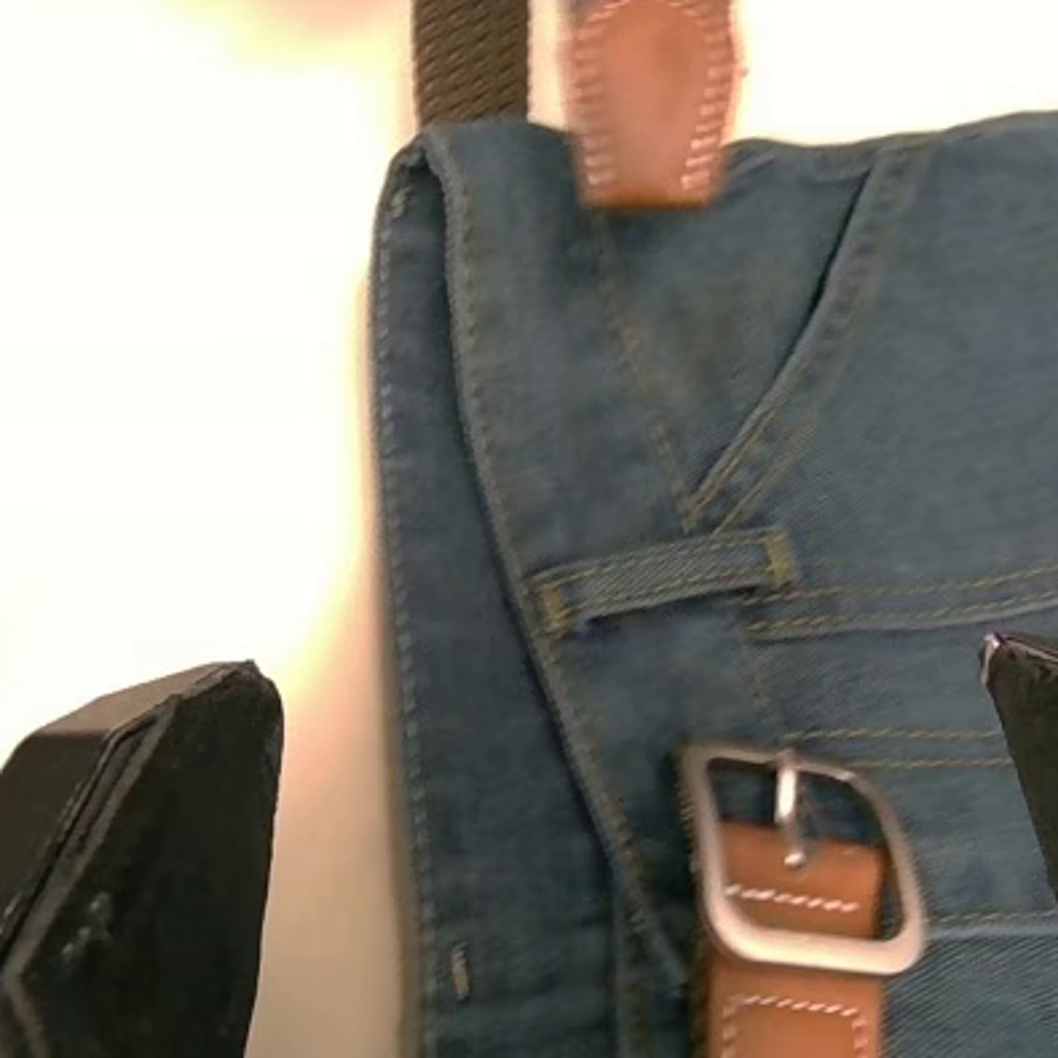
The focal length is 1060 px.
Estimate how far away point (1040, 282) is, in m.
0.23
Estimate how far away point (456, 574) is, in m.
0.18
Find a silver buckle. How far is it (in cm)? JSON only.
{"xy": [753, 941], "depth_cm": 13.8}
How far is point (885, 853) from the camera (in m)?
0.15
